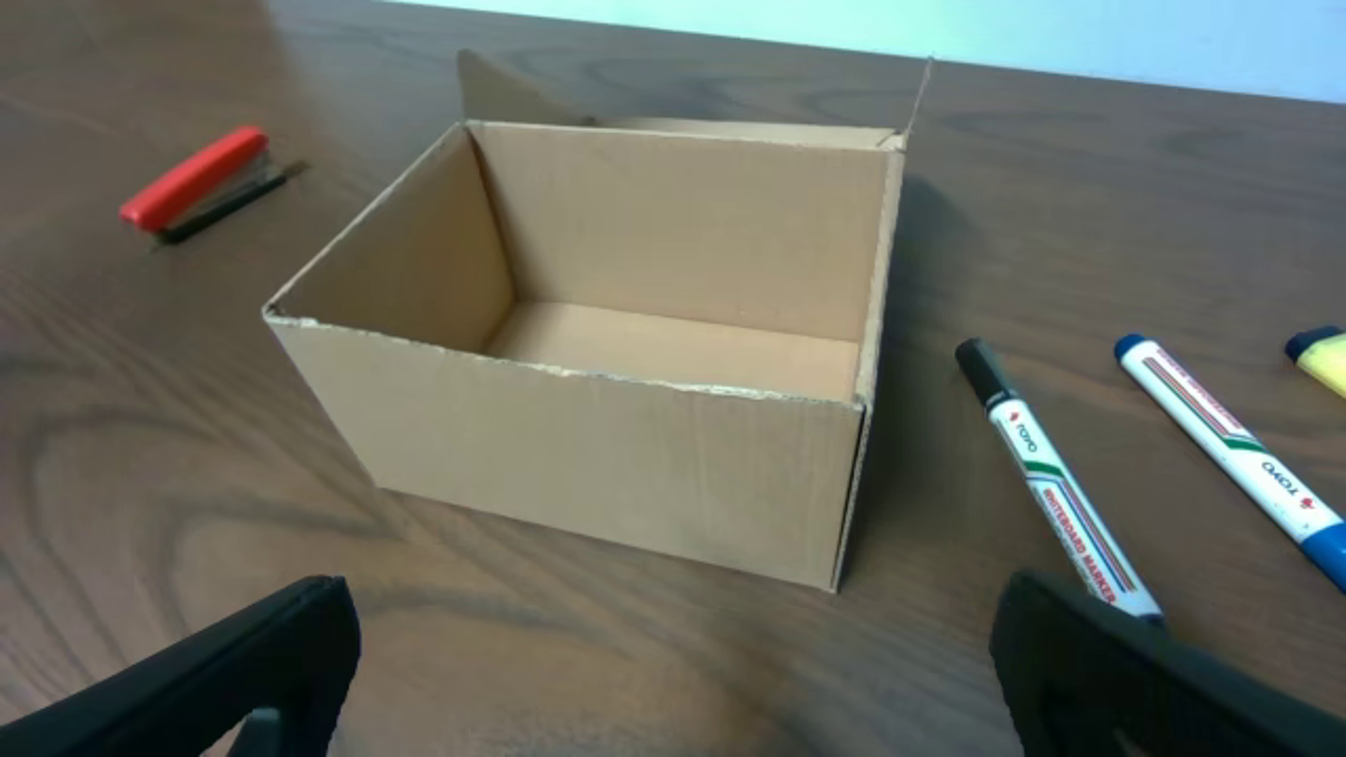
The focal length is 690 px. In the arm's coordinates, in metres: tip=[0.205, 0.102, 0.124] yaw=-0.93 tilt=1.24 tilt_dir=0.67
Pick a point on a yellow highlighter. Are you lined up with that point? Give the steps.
Yellow highlighter: at (1315, 348)
Going straight down, the gripper lands: below the picture
Offset right in the picture: about 0.258 m
Offset up in the picture: about 0.169 m
Picture right, in the arm's axes = (cos(yaw), sin(yaw)) = (cos(-0.93), sin(-0.93)) = (0.598, -0.802)
Picture up, in the arm's axes = (-sin(yaw), cos(yaw)) = (0.802, 0.598)
Move = offset right * picture right + offset up * picture up = 0.258 * (0.598, -0.802) + 0.169 * (0.802, 0.598) = (0.290, -0.106) m
Goal = tip + move = (0.205, 0.102) + (0.290, -0.106) = (0.495, -0.004) m
Distance to move = sqrt(0.290^2 + (-0.106)^2) = 0.309 m
Lined up (within 0.02 m)? 0.309 >= 0.02, so no
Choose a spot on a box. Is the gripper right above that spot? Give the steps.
Box: at (577, 326)
Going straight down, the gripper lands: below the picture
Offset right in the picture: about -0.058 m
Offset up in the picture: about 0.219 m
Picture right, in the arm's axes = (cos(yaw), sin(yaw)) = (cos(-0.93), sin(-0.93)) = (0.598, -0.802)
Picture up, in the arm's axes = (-sin(yaw), cos(yaw)) = (0.802, 0.598)
Move = offset right * picture right + offset up * picture up = -0.058 * (0.598, -0.802) + 0.219 * (0.802, 0.598) = (0.141, 0.177) m
Goal = tip + move = (0.205, 0.102) + (0.141, 0.177) = (0.346, 0.279) m
Distance to move = sqrt(0.141^2 + 0.177^2) = 0.226 m
Lined up (within 0.02 m)? 0.226 >= 0.02, so no
